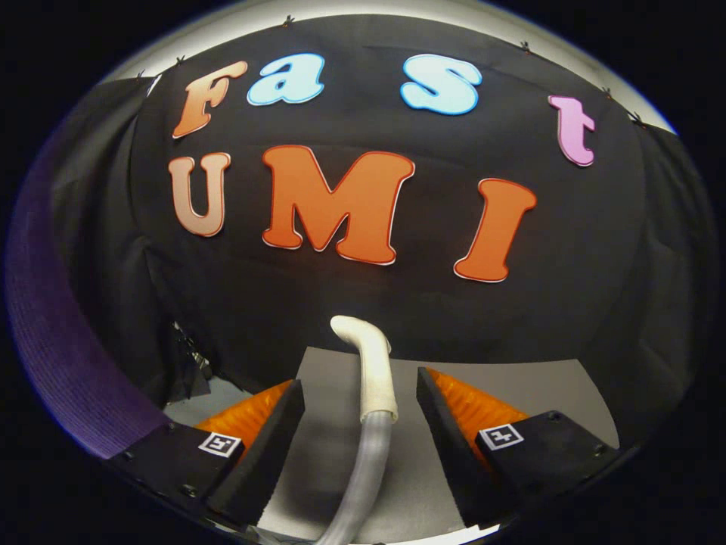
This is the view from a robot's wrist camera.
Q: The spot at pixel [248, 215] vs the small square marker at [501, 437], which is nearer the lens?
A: the small square marker at [501, 437]
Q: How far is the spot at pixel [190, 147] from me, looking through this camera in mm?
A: 583 millimeters
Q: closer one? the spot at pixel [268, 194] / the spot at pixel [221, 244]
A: the spot at pixel [268, 194]
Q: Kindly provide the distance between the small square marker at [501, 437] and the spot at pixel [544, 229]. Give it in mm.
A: 668 millimeters
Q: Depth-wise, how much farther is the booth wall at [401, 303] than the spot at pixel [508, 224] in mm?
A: 158 millimeters
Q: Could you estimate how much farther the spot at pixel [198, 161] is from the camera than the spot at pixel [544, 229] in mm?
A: 81 millimeters
